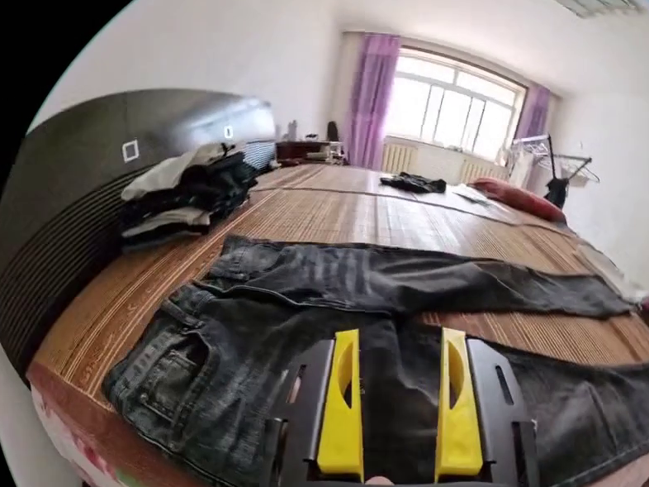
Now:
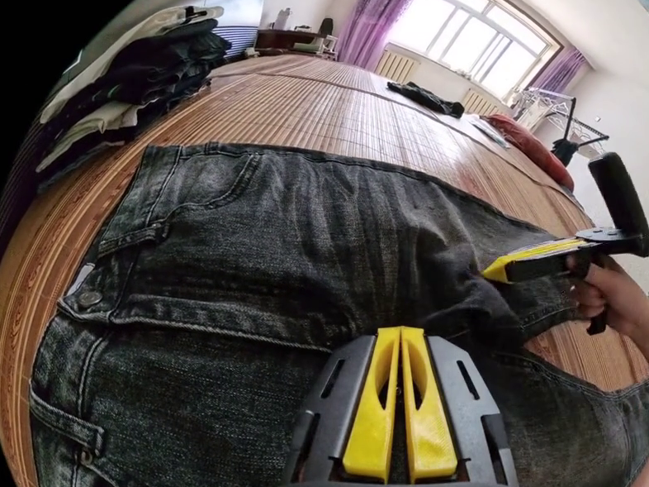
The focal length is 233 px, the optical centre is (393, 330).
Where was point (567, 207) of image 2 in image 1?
[549, 238]
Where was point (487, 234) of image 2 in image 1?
[427, 268]
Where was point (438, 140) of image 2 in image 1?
[410, 216]
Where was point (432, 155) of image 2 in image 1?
[399, 229]
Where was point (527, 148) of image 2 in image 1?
[507, 199]
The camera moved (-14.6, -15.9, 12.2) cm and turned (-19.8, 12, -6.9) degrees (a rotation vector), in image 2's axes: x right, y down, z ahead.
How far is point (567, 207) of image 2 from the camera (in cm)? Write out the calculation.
In image 1: (549, 238)
Lens distortion: too large to triangulate
Estimated depth ≈ 84.0 cm
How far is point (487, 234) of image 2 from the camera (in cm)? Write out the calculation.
In image 1: (427, 268)
Lens distortion: too large to triangulate
Estimated depth ≈ 33.4 cm
